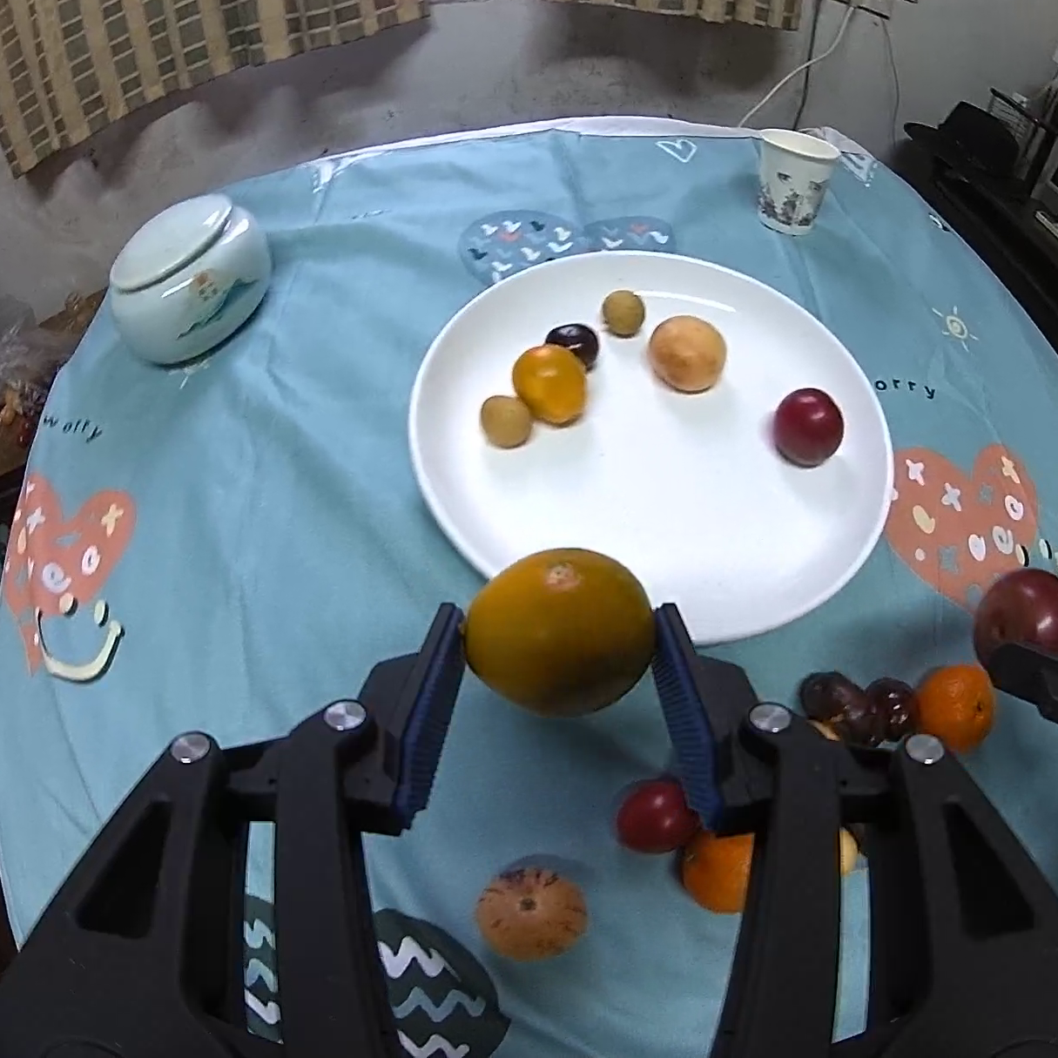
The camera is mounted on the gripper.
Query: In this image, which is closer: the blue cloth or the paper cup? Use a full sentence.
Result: Of the blue cloth and the paper cup, the camera is closer to the blue cloth.
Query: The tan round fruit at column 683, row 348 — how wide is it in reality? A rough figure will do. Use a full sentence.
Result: For the tan round fruit at column 683, row 348, the width is 2 inches.
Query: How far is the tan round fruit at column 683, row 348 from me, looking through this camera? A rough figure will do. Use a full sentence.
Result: The distance between the lens and the tan round fruit at column 683, row 348 is 11 inches.
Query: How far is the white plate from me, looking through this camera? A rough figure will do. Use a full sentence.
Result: The white plate is at a depth of 11 inches.
